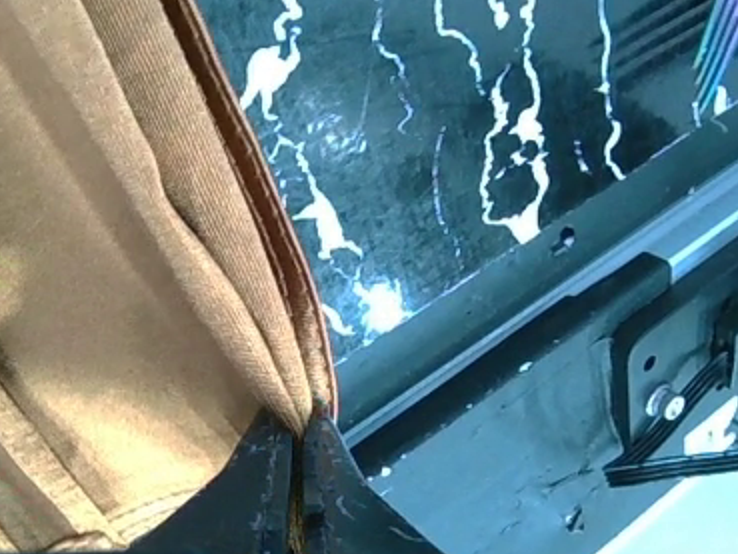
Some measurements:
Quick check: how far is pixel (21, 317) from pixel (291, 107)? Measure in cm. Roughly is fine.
7
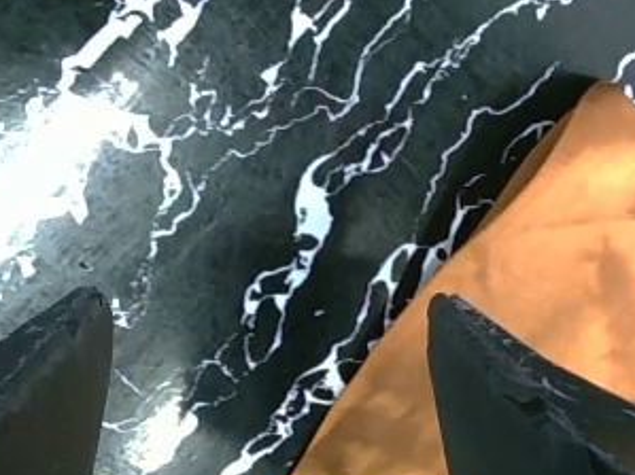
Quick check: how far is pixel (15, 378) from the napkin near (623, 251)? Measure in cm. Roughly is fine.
33
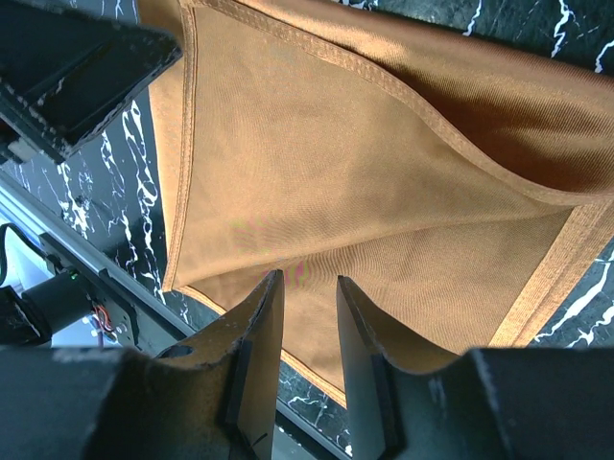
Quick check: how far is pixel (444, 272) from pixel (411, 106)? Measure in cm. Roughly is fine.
8
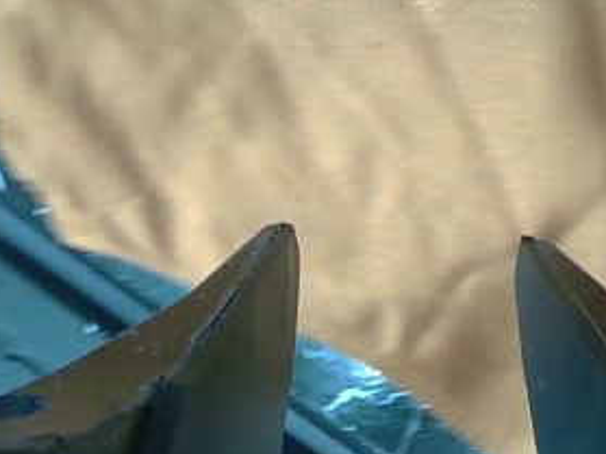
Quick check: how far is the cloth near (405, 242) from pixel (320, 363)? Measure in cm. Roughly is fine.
8
